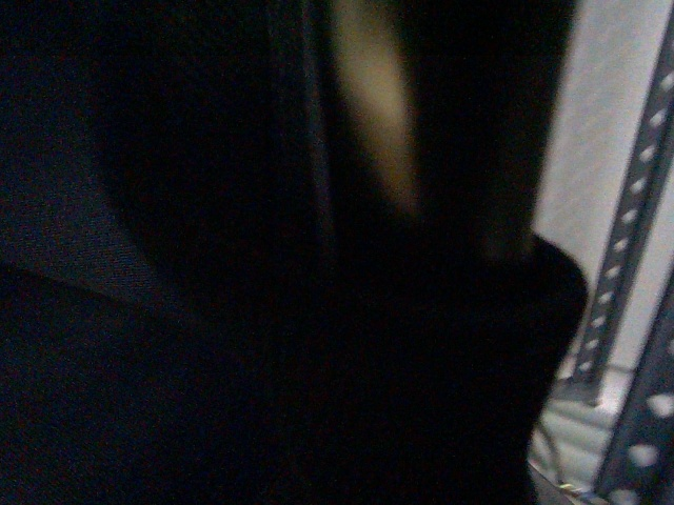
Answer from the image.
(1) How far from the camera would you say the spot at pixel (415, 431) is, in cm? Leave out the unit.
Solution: 7.1
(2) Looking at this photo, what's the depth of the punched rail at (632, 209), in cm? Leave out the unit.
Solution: 71.0
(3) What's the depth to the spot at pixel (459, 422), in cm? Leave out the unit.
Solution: 7.0
